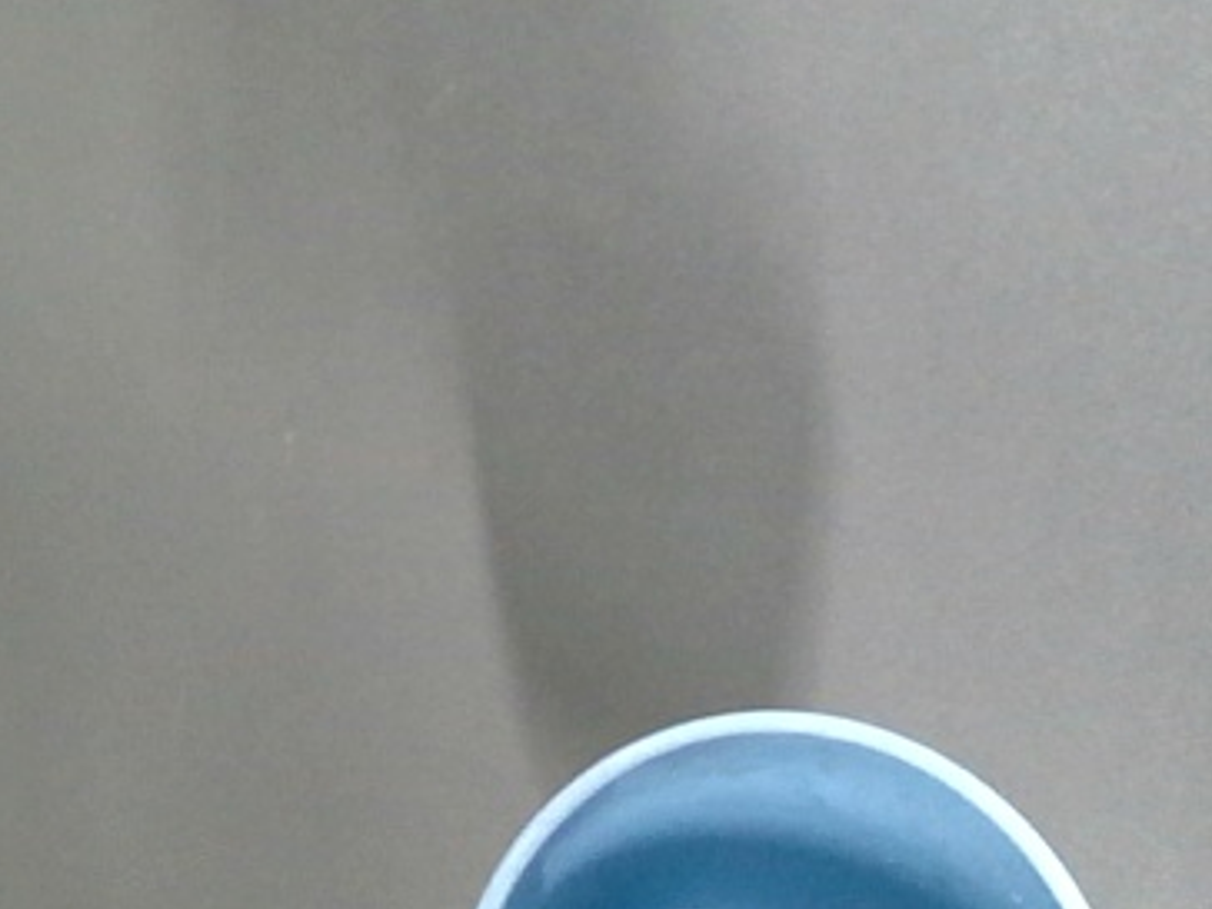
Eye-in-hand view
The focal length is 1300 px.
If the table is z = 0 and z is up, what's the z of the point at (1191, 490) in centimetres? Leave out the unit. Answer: 0.0
